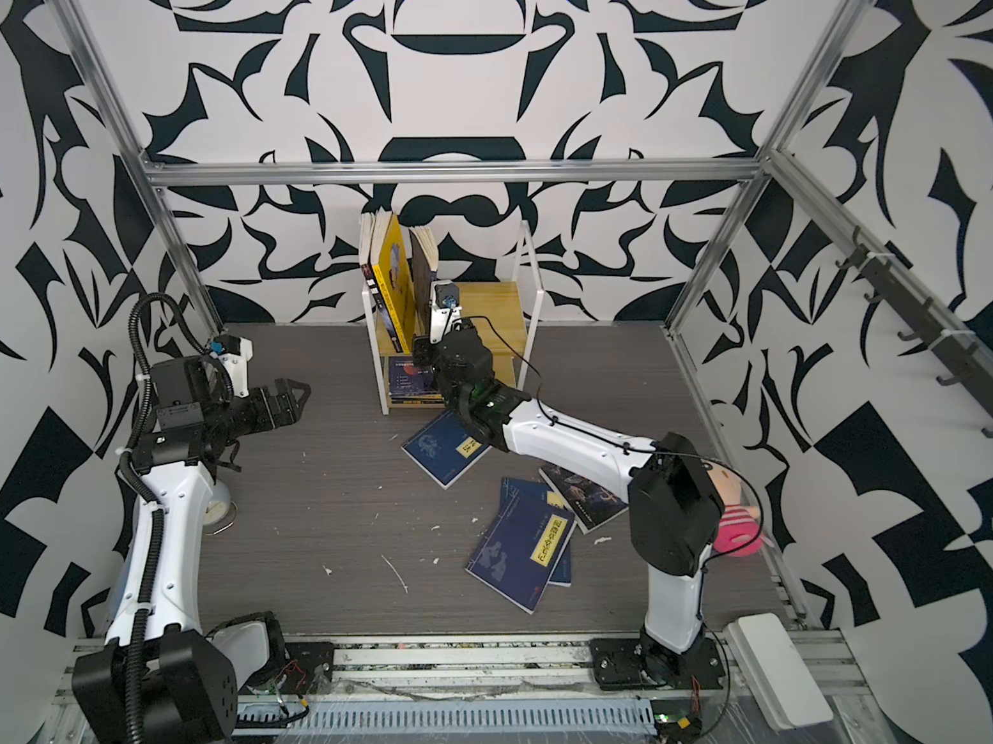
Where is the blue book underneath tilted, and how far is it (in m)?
(540, 493), 0.937 m
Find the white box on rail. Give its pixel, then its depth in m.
(767, 659), 0.721 m
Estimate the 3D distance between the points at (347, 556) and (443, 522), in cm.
18.4
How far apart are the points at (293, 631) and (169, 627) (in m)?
0.445
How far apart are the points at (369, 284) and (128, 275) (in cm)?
50.4
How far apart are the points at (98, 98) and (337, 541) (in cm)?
88.0
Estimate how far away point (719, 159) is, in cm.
95.4
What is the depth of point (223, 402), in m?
0.670
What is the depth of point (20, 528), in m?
0.676
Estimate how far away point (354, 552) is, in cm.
87.7
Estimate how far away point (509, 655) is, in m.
0.772
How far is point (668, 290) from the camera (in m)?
1.209
